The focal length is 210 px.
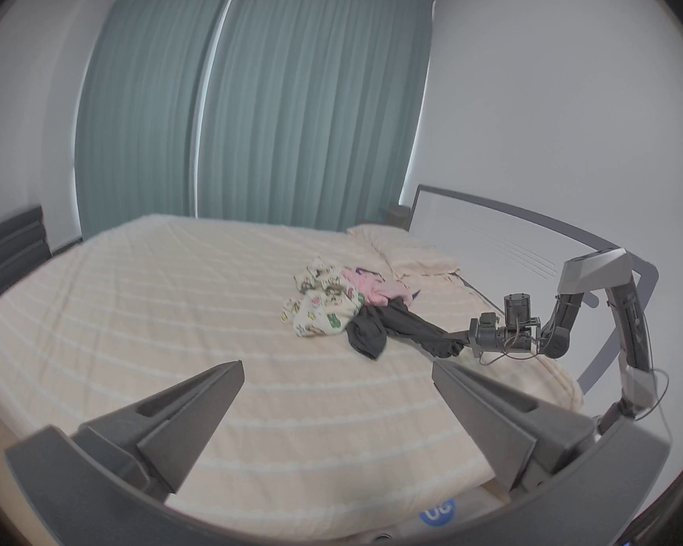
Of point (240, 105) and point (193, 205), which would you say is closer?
point (240, 105)

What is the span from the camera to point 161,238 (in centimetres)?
84.3

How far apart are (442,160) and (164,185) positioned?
2214mm

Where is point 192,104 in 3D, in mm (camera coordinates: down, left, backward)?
(-1313, 1171, -1085)

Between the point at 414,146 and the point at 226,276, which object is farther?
the point at 414,146

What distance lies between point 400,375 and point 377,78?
2.02 m

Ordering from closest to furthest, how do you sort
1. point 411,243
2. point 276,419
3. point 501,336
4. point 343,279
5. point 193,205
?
point 276,419, point 501,336, point 343,279, point 411,243, point 193,205

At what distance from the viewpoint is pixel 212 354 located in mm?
393

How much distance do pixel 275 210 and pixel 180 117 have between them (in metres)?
1.15

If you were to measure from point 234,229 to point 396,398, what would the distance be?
1208 mm

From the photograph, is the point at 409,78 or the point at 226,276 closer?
the point at 226,276

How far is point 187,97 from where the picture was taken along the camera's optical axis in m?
1.04

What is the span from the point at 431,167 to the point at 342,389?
1528 millimetres

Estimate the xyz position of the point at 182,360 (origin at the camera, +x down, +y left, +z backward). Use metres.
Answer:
(0.192, 0.338, -0.353)

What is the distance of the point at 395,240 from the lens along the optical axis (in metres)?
1.19

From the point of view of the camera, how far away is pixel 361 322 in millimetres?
560

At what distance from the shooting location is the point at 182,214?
1473 millimetres

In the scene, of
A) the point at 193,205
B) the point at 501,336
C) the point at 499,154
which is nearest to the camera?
the point at 501,336

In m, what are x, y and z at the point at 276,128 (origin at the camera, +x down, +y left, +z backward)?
(-1.119, 0.498, -1.342)

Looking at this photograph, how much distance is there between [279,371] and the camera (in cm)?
40.5

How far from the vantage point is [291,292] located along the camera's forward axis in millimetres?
676

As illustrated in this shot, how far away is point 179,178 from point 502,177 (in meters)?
2.22

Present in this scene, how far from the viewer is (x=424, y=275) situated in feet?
3.31
